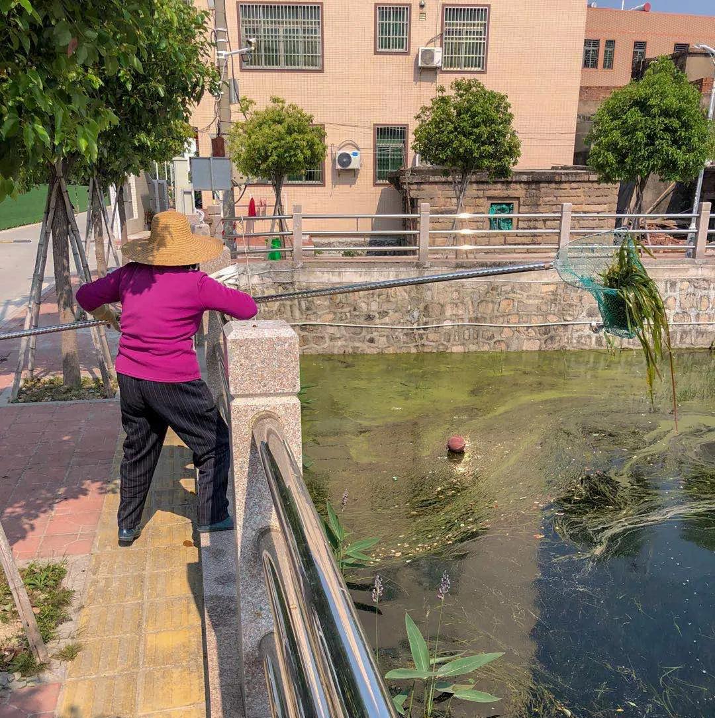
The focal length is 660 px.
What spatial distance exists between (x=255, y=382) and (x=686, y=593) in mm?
4358

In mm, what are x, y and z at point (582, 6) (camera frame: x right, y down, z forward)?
(6365, -9993, 18812)

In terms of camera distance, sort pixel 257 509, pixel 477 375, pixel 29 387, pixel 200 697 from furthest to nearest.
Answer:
pixel 477 375
pixel 29 387
pixel 200 697
pixel 257 509

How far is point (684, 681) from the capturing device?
4039 millimetres

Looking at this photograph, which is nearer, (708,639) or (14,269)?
(708,639)

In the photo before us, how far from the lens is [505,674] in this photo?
4020 mm

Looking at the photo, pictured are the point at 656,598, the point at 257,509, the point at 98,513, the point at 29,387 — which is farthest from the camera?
the point at 29,387

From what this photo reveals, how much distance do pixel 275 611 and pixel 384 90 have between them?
19.3 m

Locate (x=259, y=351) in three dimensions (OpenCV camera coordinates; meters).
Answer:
(-0.29, -0.02, 1.94)

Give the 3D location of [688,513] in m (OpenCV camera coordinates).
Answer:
(3.05, 1.42, 6.11)

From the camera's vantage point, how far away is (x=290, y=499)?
140 centimetres

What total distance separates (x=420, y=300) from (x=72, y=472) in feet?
23.6

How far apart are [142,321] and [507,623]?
10.4 ft

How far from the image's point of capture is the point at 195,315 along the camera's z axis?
3070mm

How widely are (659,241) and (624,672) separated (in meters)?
15.3

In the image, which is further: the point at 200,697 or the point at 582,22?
the point at 582,22

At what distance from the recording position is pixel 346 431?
7906 mm

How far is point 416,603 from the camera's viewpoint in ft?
15.3

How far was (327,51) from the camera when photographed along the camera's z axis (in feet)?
61.0

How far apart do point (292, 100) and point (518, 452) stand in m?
14.5

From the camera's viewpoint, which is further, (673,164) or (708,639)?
(673,164)

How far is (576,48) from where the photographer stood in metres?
19.1

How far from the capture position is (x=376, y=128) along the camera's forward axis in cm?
1923
